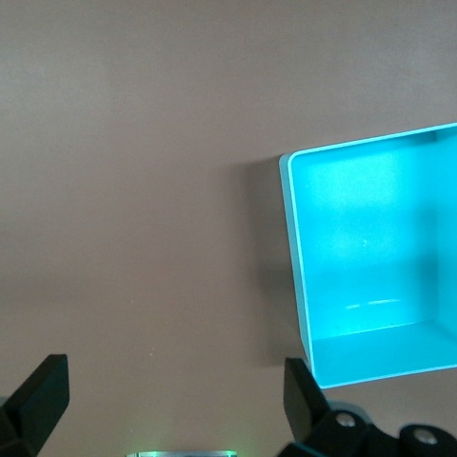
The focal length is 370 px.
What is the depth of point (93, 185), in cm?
52.3
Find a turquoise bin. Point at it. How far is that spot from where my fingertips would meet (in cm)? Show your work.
Where the fingertips would meet: at (179, 364), depth ≈ 16.4 cm
Turquoise bin: at (390, 213), depth ≈ 54.1 cm
Ahead = object depth − fingertip depth = 54.1 − 16.4 = 37.7 cm
Right of the fingertips ≈ 28.6 cm
Down from the fingertips ≈ -8.4 cm
Straight-line distance = √(ahead² + right² + down²) = √(37.7² + 28.6² + (-8.4)²) = 48.1 cm
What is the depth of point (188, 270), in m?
0.559
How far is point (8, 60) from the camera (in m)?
0.479
